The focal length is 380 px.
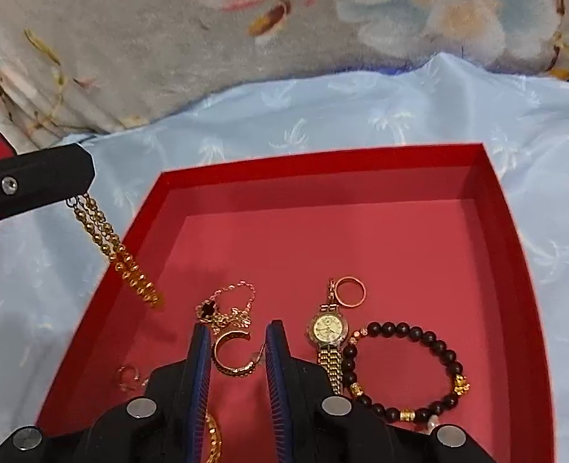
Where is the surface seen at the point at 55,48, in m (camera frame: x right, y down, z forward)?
(-0.277, -0.234, 0.366)

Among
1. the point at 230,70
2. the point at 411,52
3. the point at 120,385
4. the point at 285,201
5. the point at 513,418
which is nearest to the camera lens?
the point at 513,418

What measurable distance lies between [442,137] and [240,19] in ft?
0.735

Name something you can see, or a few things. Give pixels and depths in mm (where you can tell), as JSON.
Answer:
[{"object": "fine chain", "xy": [240, 320]}, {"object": "red open box", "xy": [517, 260], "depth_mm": 164}, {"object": "gold chain", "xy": [122, 254]}, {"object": "dark bead bracelet", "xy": [405, 370]}, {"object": "small ring", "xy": [129, 377]}, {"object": "gold watch", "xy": [327, 330], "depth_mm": 204}]

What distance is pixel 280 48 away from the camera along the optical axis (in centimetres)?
36.1

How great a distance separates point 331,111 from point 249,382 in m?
0.241

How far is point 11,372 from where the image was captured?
0.231m

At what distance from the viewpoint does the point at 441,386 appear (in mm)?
171

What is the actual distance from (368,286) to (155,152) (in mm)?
268

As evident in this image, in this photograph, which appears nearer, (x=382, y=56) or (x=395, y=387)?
(x=395, y=387)

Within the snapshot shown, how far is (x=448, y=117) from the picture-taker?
0.922 feet

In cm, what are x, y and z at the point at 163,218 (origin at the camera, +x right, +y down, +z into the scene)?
(-9.3, -1.1, 28.0)

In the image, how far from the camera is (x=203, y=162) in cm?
34.3

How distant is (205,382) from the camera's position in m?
0.094

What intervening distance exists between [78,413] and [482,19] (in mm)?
447

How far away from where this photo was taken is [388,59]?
348 mm

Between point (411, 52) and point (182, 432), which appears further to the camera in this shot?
point (411, 52)

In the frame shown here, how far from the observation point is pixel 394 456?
0.063 meters
